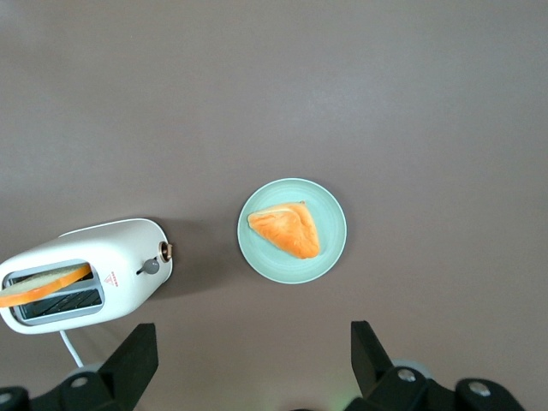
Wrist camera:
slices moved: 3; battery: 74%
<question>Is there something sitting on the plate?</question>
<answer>Yes, there is</answer>
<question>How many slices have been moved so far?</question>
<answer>So far, 3 slices have been moved.</answer>
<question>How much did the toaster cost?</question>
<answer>Can't tell from the photo</answer>
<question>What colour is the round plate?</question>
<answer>Pale mint green</answer>
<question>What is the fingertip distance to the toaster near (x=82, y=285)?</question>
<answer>~17.5 inches</answer>
